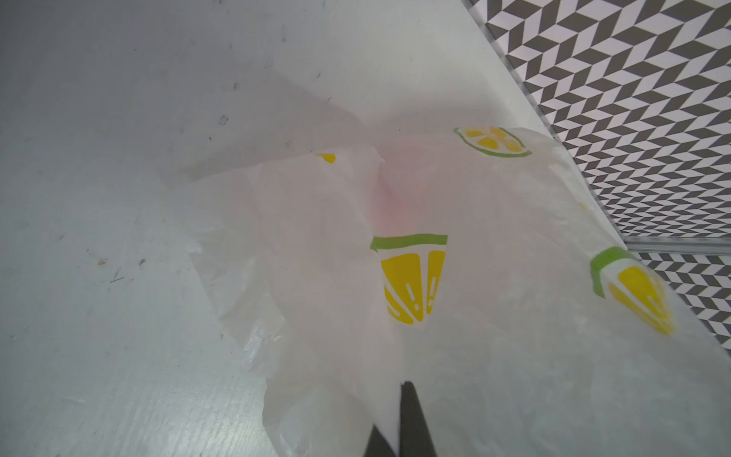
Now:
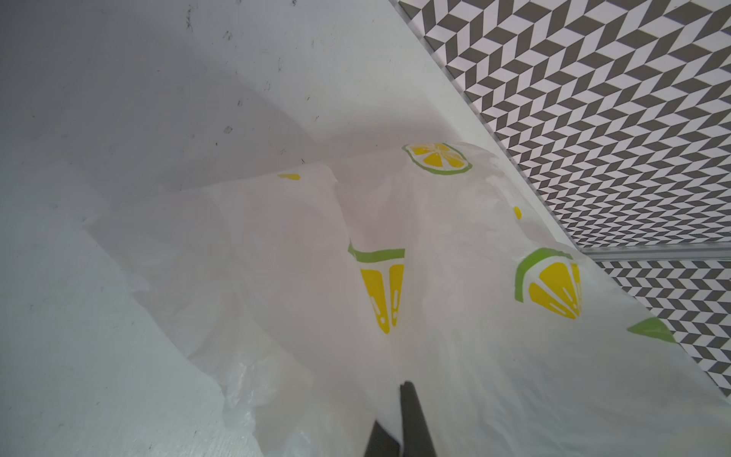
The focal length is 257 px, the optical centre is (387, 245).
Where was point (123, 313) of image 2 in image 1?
[107, 338]
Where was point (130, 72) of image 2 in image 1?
[89, 47]
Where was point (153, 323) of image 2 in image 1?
[142, 346]
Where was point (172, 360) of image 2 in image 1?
[166, 384]
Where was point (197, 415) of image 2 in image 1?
[197, 437]
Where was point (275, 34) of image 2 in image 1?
out of view
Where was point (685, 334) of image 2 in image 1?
out of view
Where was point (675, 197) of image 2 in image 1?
out of view
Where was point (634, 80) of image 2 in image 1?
out of view
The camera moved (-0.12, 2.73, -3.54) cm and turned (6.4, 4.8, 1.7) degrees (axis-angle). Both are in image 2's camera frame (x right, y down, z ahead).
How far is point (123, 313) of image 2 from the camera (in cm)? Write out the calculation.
Match in image 1: (107, 338)
Lens distortion: small
Without the rotation = (107, 338) rotated by (-6.4, -4.8, -1.7) degrees = (41, 395)
Parallax in x = 41 - 123 = -82 px
Pixels from centre = 41 - 387 = -346 px
Depth = (focal length * move right - pixels from centre * move ahead) / parallax = (257 * (-0.12) - (-346) * (-3.54)) / (-82) = (-30.84 - 1224.84) / (-82) = -1255.68 / (-82) = 15.3 cm
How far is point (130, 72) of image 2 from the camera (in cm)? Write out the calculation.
Match in image 1: (89, 47)
Lens distortion: small, but non-square pixels can throw off triangulation
Depth: about 16.1 cm
